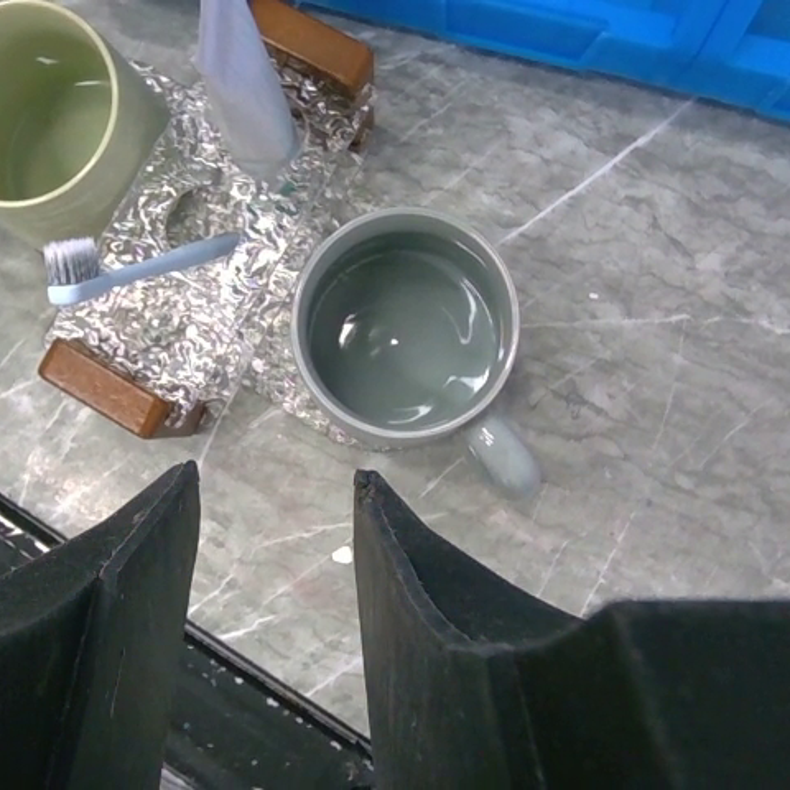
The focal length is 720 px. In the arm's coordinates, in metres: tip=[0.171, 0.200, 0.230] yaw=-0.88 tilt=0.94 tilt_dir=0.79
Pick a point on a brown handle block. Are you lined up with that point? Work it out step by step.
Brown handle block: pixel (74, 371)
Where the gripper would land, going straight down: (352, 453)
Gap right in the picture ≈ -0.112 m
Gap up in the picture ≈ 0.038 m
Picture right, in the arm's axes = (cos(yaw), sin(yaw)) = (cos(-0.88), sin(-0.88)) = (0.637, -0.771)
Picture up, in the arm's axes = (-sin(yaw), cos(yaw)) = (0.771, 0.637)
Move = gap right × picture right + gap up × picture up = -0.112 × (0.637, -0.771) + 0.038 × (0.771, 0.637) = (-0.042, 0.111) m
Goal = tip + move = (0.171, 0.200) + (-0.042, 0.111) = (0.129, 0.311) m
Distance to move = √((-0.042)² + 0.111²) = 0.119 m
Lined up (within 0.02 m)? 0.119 ≥ 0.02, so no
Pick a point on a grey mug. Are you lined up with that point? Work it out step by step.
Grey mug: pixel (405, 311)
Where the gripper would land, going straight down: (352, 453)
Gap right in the picture ≈ 0.028 m
Gap up in the picture ≈ 0.069 m
Picture right, in the arm's axes = (cos(yaw), sin(yaw)) = (cos(-0.88), sin(-0.88)) = (0.637, -0.771)
Picture up, in the arm's axes = (-sin(yaw), cos(yaw)) = (0.771, 0.637)
Move = gap right × picture right + gap up × picture up = 0.028 × (0.637, -0.771) + 0.069 × (0.771, 0.637) = (0.071, 0.022) m
Goal = tip + move = (0.171, 0.200) + (0.071, 0.022) = (0.242, 0.222) m
Distance to move = √(0.071² + 0.022²) = 0.074 m
Lined up (within 0.02 m)? 0.074 ≥ 0.02, so no
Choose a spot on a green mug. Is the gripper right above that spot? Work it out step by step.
Green mug: pixel (32, 114)
Where the gripper would land, going straight down: (352, 453)
Gap right in the picture ≈ -0.162 m
Gap up in the picture ≈ 0.176 m
Picture right, in the arm's axes = (cos(yaw), sin(yaw)) = (cos(-0.88), sin(-0.88)) = (0.637, -0.771)
Picture up, in the arm's axes = (-sin(yaw), cos(yaw)) = (0.771, 0.637)
Move = gap right × picture right + gap up × picture up = -0.162 × (0.637, -0.771) + 0.176 × (0.771, 0.637) = (0.033, 0.237) m
Goal = tip + move = (0.171, 0.200) + (0.033, 0.237) = (0.204, 0.437) m
Distance to move = √(0.033² + 0.237²) = 0.239 m
Lined up (within 0.02 m)? 0.239 ≥ 0.02, so no
